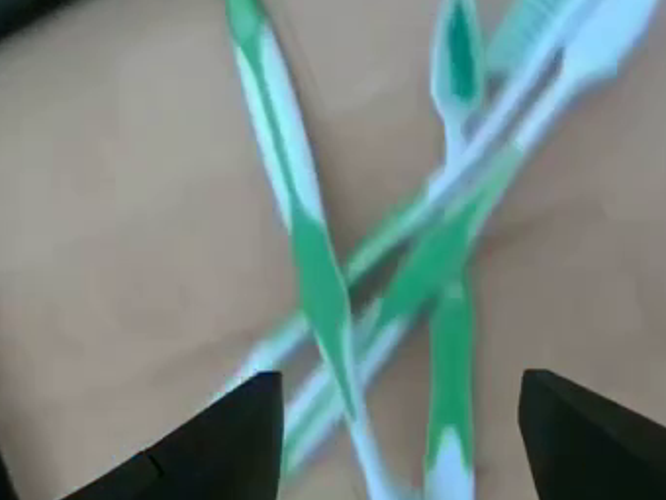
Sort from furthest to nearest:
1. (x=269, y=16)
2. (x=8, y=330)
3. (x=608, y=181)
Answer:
(x=8, y=330) > (x=269, y=16) > (x=608, y=181)

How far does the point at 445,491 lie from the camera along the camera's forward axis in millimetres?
180

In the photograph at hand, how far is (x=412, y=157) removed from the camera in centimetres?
18.3

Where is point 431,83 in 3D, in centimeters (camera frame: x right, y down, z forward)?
(2.8, -4.6, 18.0)

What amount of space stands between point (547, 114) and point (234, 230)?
97 millimetres

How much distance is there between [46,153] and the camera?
0.212 metres

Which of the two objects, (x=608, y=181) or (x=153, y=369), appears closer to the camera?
(x=608, y=181)

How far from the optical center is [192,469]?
0.224ft

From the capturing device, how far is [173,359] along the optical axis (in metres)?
0.201

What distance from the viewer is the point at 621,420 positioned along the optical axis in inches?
3.22

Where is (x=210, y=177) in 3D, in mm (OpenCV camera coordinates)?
(-38, -22, 198)

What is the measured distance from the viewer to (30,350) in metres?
0.213

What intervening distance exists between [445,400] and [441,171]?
0.065 m

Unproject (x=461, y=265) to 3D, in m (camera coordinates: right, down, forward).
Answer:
(0.036, 0.005, 0.179)

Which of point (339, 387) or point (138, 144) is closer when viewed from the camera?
point (339, 387)

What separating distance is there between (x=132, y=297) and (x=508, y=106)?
12.8cm

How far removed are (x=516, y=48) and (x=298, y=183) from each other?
71mm

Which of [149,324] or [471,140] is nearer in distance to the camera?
[471,140]

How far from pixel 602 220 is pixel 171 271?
128mm

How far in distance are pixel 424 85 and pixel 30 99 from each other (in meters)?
0.130

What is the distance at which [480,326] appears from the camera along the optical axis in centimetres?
17.9

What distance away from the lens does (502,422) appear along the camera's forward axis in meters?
0.177

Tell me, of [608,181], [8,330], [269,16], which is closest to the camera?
[608,181]
